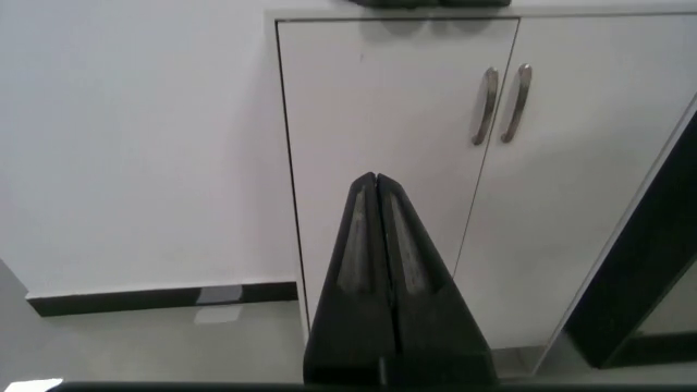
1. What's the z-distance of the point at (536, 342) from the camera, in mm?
575 mm.
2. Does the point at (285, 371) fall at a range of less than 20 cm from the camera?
No.
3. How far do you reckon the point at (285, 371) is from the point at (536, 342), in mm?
404 mm.
